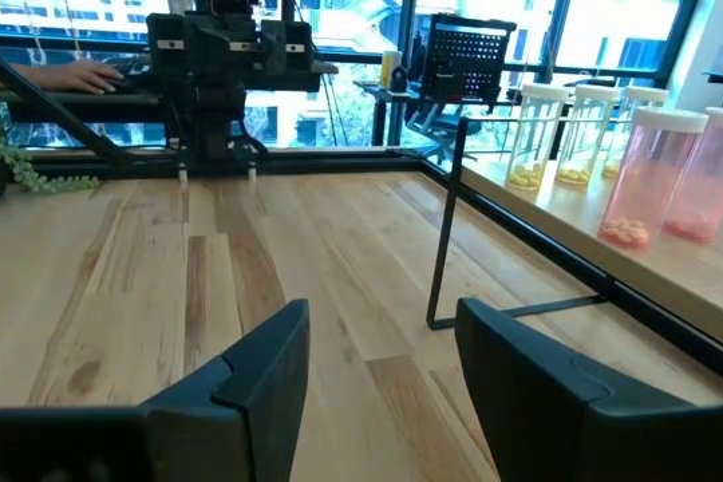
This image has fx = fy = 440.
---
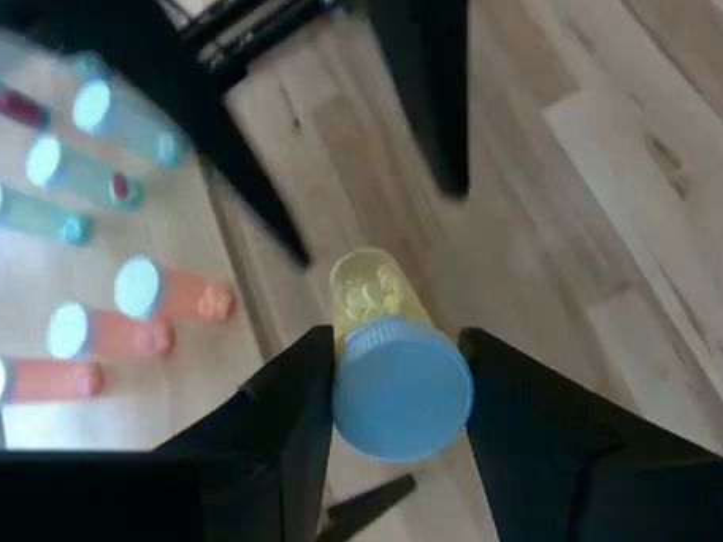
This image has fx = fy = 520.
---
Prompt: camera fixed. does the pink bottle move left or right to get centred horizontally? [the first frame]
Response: left

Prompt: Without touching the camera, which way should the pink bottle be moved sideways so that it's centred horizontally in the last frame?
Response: right

